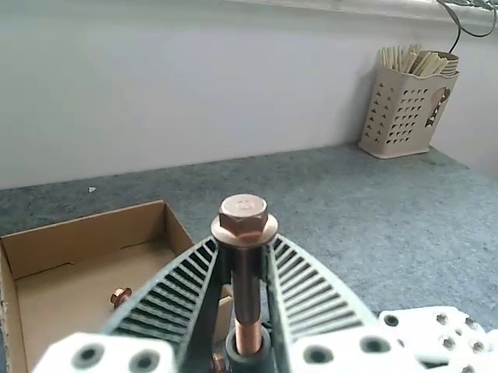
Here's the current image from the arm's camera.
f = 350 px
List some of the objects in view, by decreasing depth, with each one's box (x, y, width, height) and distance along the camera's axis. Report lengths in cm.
- beige plastic basket: [359, 67, 100, 92]; 60.0 cm
- brown cardboard box: [0, 201, 233, 172]; 33.5 cm

